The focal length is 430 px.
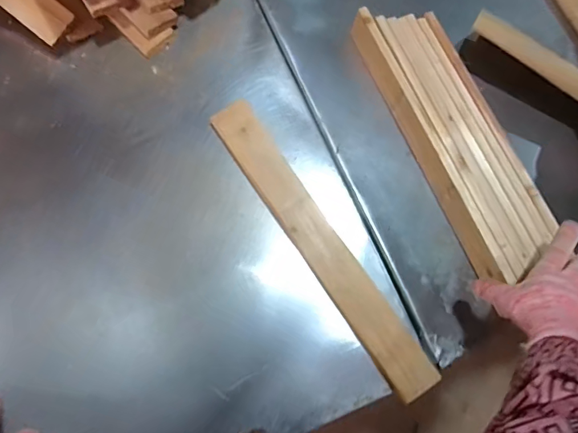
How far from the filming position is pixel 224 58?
70.6 centimetres

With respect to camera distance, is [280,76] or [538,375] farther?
[280,76]

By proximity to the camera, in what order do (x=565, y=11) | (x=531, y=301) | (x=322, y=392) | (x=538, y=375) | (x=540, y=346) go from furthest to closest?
(x=565, y=11)
(x=322, y=392)
(x=531, y=301)
(x=540, y=346)
(x=538, y=375)

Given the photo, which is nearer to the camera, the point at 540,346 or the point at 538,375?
the point at 538,375

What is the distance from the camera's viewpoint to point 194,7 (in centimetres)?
72.9

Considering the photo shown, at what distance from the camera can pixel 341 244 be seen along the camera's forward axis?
1.984ft

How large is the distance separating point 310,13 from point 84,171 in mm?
454

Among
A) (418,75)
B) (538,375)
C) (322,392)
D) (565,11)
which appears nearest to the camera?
(538,375)

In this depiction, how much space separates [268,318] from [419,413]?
2.815 ft

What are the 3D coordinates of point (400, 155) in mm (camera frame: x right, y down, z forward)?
(171, -93, 665)

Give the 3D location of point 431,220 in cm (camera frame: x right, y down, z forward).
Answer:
(21.2, 0.6, 64.3)

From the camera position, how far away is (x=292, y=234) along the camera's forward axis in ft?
2.038

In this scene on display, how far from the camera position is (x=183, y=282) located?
0.628 m

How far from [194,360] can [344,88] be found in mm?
475

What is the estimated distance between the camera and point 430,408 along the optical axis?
122.4cm

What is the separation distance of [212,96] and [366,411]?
37.36 inches

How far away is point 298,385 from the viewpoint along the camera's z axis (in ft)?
1.896

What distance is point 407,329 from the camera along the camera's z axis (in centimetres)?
60.2

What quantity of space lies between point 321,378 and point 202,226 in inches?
10.69

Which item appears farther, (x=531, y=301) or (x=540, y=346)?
(x=531, y=301)

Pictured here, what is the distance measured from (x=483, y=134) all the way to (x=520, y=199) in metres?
0.108

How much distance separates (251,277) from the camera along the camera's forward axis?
24.33 inches

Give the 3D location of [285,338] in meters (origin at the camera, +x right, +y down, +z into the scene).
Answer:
(-0.005, 0.166, 0.592)
